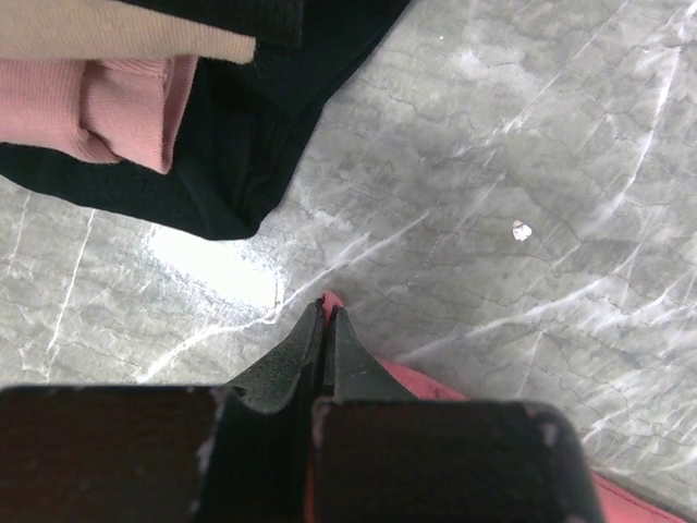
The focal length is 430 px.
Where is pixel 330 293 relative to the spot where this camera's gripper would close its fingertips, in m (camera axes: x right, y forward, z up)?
(0.000, 0.005, 0.007)

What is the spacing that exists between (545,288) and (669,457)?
3.58 inches

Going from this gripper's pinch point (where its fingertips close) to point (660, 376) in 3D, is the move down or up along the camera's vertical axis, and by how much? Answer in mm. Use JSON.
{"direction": "down", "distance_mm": 25}

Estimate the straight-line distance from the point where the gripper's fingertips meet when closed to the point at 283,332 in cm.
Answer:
2.2

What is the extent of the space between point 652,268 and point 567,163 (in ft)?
0.166

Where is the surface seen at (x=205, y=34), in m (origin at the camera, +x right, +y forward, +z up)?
(-0.026, 0.079, 0.043)

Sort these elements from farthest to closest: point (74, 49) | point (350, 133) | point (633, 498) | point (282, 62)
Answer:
point (633, 498), point (350, 133), point (282, 62), point (74, 49)

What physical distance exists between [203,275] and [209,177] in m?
0.051

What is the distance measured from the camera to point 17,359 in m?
0.163

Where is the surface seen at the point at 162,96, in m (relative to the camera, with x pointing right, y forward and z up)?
(-0.041, 0.094, 0.037)

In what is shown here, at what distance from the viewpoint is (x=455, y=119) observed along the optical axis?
14.1 cm

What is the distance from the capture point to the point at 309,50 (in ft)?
0.386

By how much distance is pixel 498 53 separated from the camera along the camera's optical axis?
0.446ft

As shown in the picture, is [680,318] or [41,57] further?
[680,318]

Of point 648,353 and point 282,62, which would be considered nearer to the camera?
point 282,62

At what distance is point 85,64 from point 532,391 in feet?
0.568

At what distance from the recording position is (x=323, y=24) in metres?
0.118

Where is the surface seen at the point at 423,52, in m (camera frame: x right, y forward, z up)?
(0.024, 0.136, 0.068)

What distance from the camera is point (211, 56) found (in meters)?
0.087

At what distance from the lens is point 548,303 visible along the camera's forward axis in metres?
0.155

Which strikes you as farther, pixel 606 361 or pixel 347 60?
pixel 606 361

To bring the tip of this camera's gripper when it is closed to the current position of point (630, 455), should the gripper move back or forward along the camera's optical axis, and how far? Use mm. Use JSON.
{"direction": "forward", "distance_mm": 20}

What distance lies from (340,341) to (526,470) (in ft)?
0.260

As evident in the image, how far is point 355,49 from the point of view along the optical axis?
124 mm

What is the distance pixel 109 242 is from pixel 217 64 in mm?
78

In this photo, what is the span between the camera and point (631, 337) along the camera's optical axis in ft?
0.517

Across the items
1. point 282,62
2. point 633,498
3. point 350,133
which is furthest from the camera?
point 633,498
